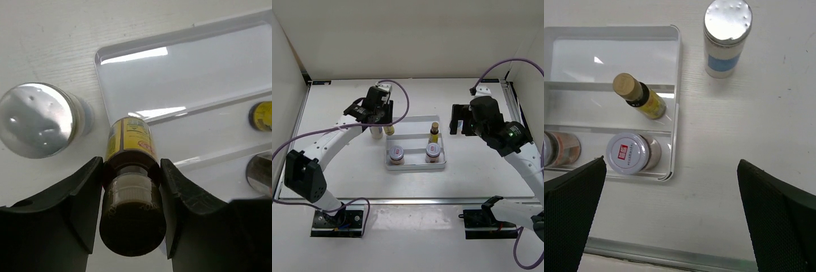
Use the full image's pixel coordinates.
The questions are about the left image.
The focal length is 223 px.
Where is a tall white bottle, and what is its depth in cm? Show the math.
Pixel: (36, 119)
Edge pixels: (19, 84), (63, 150)
Size in the image = √((63 − 19)² + (150 − 84)²) = 79 px
Actual size ≈ 5.7 cm
Depth = focal length × actual size / size in the image = 223 × 5.7 / 79 = 16.1 cm
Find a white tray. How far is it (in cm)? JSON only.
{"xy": [201, 85], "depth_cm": 32.0}
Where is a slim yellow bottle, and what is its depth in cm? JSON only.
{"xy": [129, 139], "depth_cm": 15.0}
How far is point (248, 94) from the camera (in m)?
0.325
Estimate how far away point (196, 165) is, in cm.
33.2
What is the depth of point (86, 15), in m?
0.297
